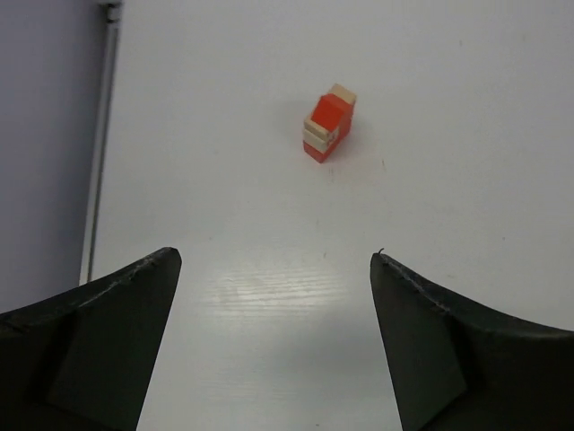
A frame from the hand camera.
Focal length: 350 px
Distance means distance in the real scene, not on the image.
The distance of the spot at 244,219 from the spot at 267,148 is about 9.8 cm.
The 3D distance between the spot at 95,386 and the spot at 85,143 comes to 49.4 cm.
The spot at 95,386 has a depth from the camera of 8.7 cm.
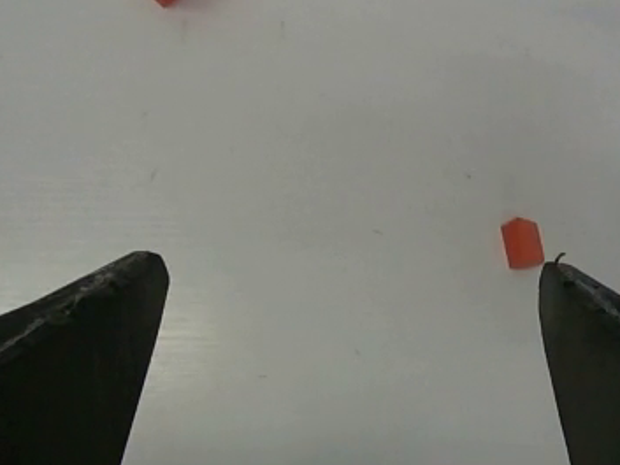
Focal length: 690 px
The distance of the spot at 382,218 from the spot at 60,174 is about 19.4 cm.
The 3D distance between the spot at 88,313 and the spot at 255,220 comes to 30.9 cm.
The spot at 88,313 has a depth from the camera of 11.8 cm.
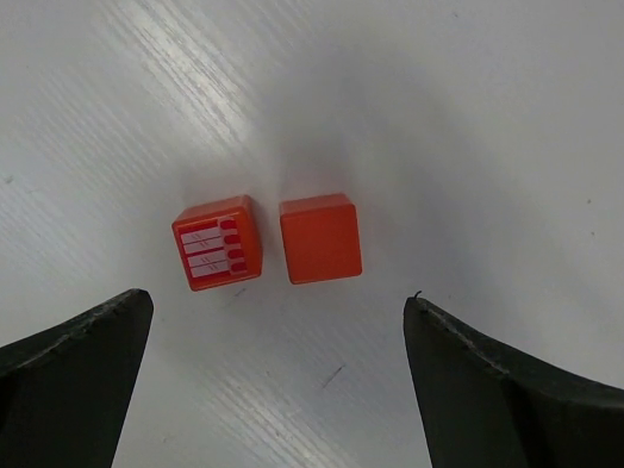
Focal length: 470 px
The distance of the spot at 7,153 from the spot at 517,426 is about 21.4 cm.
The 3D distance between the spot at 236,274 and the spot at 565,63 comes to 16.6 cm.
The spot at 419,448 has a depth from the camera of 24.7 cm.
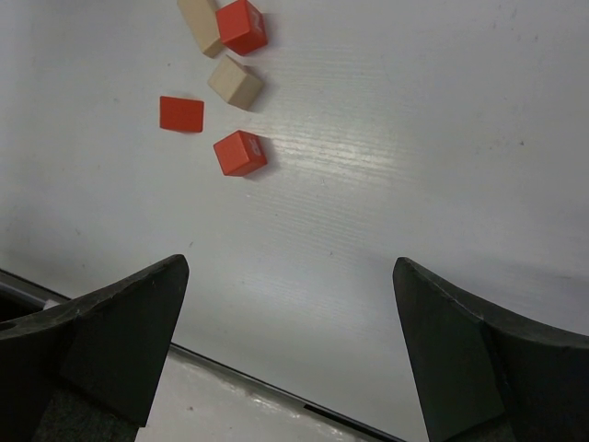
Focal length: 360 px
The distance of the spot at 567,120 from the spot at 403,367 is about 21.4 cm.
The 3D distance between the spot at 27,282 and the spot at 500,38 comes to 57.5 cm.
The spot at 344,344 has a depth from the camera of 30.6 cm.
